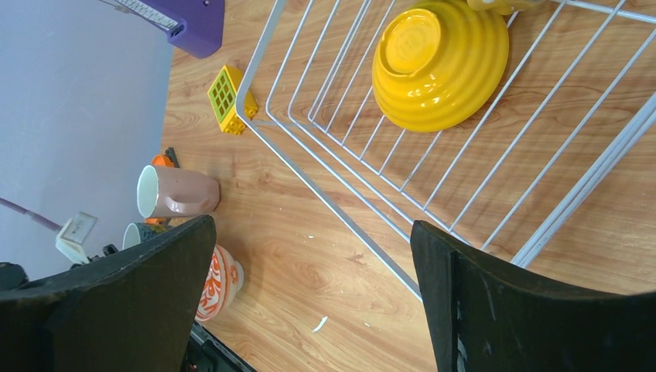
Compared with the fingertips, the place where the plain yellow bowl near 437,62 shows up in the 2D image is higher.
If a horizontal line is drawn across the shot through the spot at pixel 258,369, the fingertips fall above it.
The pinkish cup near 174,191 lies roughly 414 mm from the fingertips.
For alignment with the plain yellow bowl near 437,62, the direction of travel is right.
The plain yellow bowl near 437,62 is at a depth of 255 mm.
